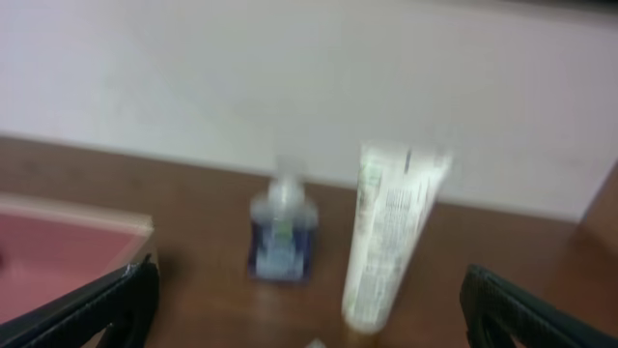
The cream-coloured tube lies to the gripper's right.
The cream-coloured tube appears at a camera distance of 25 cm.
